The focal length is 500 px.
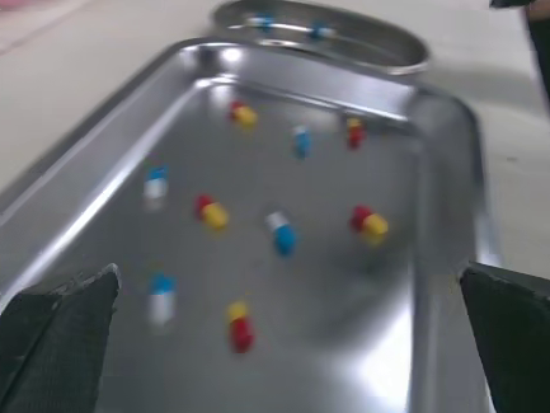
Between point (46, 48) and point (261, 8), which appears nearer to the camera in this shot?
point (46, 48)

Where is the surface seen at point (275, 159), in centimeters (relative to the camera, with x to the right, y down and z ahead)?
(0.0, -2.7, 29.3)

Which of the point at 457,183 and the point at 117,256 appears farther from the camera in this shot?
the point at 457,183

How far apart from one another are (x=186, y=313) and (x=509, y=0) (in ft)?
0.594

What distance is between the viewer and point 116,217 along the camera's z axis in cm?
23.3

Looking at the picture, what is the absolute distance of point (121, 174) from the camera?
25.9 cm

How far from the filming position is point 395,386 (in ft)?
0.612

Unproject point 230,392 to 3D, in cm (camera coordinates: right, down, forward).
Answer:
(-1.6, 6.6, 17.4)

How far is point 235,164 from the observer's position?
0.930 ft

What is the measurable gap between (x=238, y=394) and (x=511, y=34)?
0.500m

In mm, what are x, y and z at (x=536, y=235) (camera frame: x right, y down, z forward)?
(140, 16, 274)

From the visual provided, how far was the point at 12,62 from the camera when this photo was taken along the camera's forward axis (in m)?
0.333

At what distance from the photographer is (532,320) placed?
0.077 metres

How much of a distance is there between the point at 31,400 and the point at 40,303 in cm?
1.6

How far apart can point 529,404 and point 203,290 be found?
14.8 cm

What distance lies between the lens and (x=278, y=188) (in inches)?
10.69

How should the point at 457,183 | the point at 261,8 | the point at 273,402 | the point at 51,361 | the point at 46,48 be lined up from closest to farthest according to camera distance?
the point at 51,361
the point at 273,402
the point at 457,183
the point at 46,48
the point at 261,8

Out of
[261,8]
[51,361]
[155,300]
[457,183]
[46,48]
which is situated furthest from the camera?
[261,8]

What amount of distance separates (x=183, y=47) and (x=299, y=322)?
22.3 centimetres

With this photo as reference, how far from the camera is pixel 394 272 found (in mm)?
235

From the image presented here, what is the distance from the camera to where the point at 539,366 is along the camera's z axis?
0.248 feet

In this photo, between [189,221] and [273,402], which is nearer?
[273,402]

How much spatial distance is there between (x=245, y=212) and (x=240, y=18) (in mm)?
251
